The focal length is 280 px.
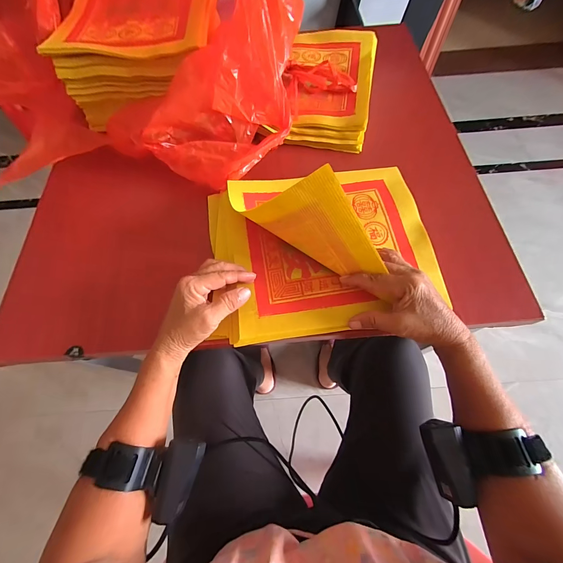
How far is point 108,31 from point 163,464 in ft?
2.020

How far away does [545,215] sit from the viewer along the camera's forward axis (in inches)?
42.19

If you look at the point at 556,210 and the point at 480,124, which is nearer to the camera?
the point at 556,210

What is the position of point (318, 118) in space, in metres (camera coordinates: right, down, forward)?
(0.059, -0.263, 0.457)

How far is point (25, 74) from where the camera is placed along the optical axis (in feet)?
1.539

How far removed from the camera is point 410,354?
1.434 feet

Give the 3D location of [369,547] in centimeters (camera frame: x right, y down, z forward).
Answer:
(8.2, 24.9, 26.5)

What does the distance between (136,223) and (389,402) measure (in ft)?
1.548

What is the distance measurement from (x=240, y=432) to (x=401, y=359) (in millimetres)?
267

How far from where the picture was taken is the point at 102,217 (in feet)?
1.424

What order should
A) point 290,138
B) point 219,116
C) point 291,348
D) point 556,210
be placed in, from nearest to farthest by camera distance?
point 219,116, point 290,138, point 291,348, point 556,210

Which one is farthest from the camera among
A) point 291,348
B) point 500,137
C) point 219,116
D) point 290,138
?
point 500,137

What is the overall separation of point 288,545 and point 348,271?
11.77 inches

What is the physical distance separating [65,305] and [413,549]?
48.4cm

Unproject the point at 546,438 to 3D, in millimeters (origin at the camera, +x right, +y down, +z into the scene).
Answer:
(818, 486, 874)

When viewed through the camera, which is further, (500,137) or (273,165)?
(500,137)

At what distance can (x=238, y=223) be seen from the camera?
0.392 m

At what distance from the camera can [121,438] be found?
0.890ft

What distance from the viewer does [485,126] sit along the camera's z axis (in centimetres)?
125.0

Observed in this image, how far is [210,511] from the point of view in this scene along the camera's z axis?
34.6 cm

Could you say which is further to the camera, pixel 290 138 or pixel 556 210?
pixel 556 210

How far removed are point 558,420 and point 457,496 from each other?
0.870m

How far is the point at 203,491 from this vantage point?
354mm
